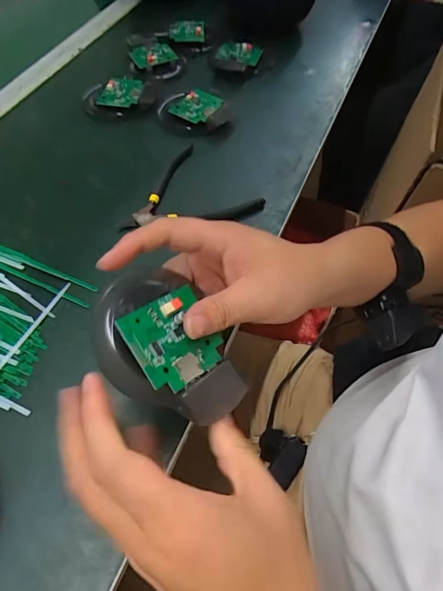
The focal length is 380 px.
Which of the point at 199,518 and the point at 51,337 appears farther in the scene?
the point at 51,337

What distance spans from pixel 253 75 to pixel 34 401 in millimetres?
503

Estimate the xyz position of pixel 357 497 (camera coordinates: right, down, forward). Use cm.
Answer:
(10.0, 14.9, 28.7)

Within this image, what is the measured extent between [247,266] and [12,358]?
0.688ft

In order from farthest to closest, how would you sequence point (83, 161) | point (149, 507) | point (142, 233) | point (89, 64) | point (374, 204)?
point (374, 204), point (89, 64), point (83, 161), point (142, 233), point (149, 507)

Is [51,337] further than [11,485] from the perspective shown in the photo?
Yes

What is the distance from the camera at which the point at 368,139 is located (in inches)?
35.34

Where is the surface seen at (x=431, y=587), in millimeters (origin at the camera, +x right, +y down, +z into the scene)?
(127, 178, 241)

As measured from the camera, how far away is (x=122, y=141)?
1.452 ft

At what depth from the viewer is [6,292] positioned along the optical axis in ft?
1.105

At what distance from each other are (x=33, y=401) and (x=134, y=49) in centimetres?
52.0

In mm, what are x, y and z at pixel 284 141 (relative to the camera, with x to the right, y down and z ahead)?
(78, -194, 481)

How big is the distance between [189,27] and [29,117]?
29.4cm

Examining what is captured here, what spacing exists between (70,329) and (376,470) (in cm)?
26.9

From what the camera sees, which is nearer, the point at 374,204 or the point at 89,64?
the point at 89,64

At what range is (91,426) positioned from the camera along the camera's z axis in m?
0.176

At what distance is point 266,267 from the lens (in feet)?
0.814

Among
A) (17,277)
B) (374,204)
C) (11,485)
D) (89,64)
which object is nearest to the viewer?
(11,485)

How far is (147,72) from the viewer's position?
0.522m

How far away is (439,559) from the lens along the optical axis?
0.243 metres

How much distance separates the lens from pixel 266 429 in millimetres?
503

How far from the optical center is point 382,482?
279 millimetres

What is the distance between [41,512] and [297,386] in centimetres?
34.2
